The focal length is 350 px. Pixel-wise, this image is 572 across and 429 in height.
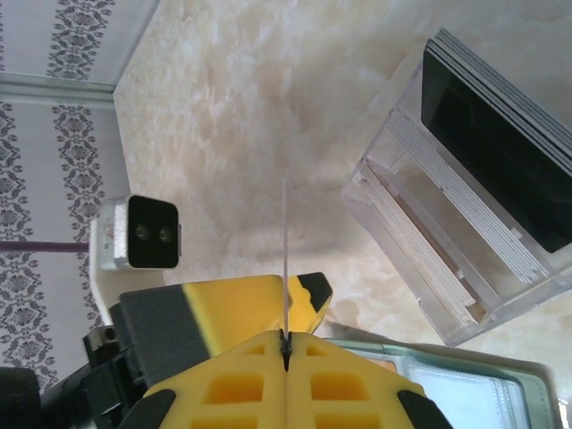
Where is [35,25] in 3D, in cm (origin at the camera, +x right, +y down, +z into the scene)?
(-38.0, -29.2, 52.8)

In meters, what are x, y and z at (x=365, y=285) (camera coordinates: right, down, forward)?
(0.061, 0.051, 0.267)

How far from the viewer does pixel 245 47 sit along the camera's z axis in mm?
344

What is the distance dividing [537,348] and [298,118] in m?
0.228

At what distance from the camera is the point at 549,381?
18.1cm

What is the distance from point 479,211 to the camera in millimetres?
132

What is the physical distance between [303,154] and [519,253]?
20.2cm

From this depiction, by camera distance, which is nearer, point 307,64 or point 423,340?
point 423,340

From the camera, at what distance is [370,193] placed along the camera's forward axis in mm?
184

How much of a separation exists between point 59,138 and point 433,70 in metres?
0.762

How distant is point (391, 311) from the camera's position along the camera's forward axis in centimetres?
25.2

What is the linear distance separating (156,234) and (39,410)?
0.355ft

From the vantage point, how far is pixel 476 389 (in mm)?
203

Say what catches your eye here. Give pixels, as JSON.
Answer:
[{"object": "edge-on card", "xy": [284, 259]}]

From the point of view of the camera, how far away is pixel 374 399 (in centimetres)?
6.0

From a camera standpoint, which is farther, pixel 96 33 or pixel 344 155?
pixel 96 33

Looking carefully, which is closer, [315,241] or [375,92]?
[375,92]

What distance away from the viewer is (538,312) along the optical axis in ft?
0.592
